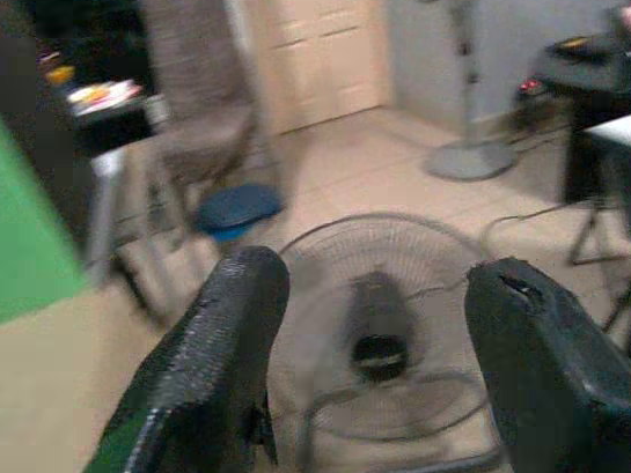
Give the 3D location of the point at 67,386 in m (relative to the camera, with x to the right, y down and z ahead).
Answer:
(-0.148, 0.091, 0.288)

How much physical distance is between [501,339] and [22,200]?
13.17 inches

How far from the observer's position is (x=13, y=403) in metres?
0.29

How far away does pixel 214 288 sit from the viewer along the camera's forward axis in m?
0.08

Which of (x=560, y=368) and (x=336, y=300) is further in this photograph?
(x=336, y=300)

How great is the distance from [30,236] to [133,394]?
0.33 m

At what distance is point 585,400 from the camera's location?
5.8 centimetres

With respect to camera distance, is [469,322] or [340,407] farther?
[340,407]

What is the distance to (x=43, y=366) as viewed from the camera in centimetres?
30.9

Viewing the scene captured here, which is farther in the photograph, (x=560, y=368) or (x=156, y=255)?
(x=156, y=255)

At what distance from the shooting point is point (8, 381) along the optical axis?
1.000 ft

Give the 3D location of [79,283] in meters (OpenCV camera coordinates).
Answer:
(-0.177, 0.036, 0.362)

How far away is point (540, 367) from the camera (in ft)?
0.22

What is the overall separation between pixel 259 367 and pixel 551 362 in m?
0.04

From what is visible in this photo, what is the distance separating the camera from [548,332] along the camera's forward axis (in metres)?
0.07

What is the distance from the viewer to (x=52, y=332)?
0.34 m

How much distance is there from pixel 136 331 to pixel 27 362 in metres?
0.07

